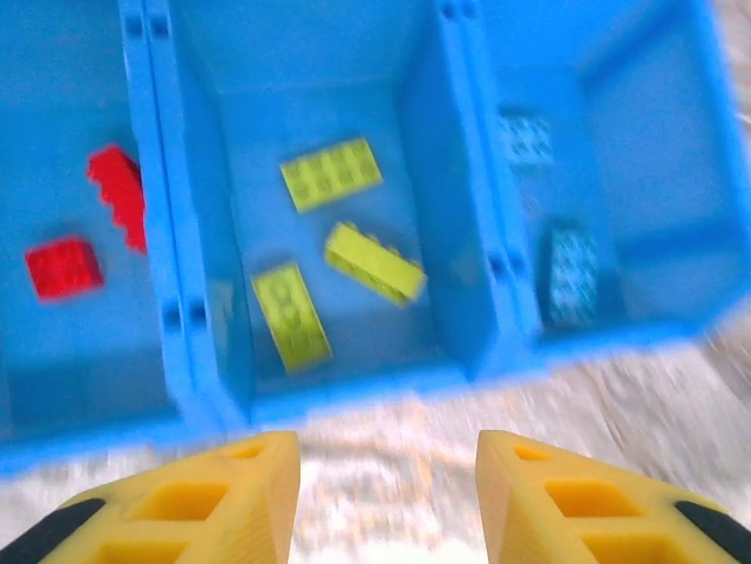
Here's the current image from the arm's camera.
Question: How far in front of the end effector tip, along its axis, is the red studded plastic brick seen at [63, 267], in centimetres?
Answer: Approximately 18.4 cm

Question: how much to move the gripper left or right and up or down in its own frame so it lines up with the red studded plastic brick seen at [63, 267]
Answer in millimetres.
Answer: Left: 197 mm, down: 40 mm

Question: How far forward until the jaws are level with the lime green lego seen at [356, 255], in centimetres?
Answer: Approximately 20.3 cm

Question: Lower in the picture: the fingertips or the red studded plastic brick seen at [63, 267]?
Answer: The fingertips

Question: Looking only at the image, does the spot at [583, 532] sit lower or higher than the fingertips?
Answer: Lower

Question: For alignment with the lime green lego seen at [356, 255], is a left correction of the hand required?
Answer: Yep

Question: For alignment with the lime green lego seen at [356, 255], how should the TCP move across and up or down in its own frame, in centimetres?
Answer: Left: 2.0 cm, down: 3.9 cm

